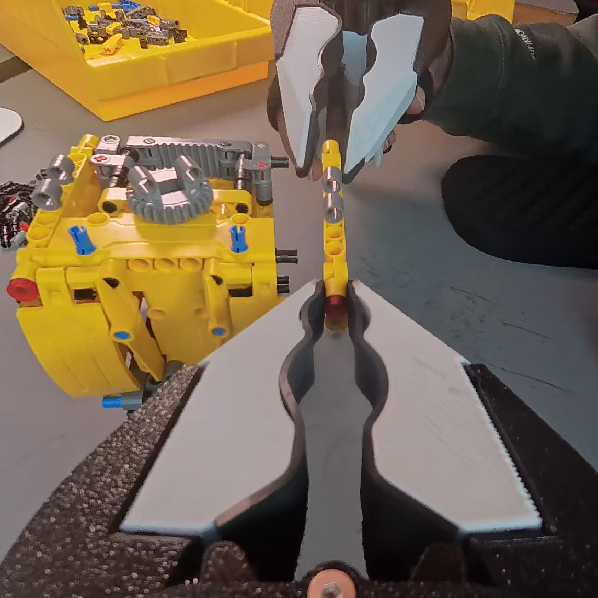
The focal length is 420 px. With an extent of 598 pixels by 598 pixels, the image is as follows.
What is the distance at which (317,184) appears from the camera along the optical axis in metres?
0.356

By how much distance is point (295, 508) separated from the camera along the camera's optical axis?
0.072 m

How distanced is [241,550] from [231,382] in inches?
1.41

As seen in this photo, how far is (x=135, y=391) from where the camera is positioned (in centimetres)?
17.2

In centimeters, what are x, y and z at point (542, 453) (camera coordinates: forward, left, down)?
(6.9, -4.4, 2.8)

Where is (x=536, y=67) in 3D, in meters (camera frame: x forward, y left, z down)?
(0.326, -0.189, -0.182)

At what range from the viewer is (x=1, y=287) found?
26.6 centimetres

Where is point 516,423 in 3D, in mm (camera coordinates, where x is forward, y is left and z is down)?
(76, -43, 24)

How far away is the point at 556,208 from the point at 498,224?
58mm

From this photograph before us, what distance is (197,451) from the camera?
0.076 m

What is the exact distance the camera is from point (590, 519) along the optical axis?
0.058 metres

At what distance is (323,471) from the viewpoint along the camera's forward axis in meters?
0.192

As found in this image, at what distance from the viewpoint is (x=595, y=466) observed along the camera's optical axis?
194mm

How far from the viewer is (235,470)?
0.072 meters
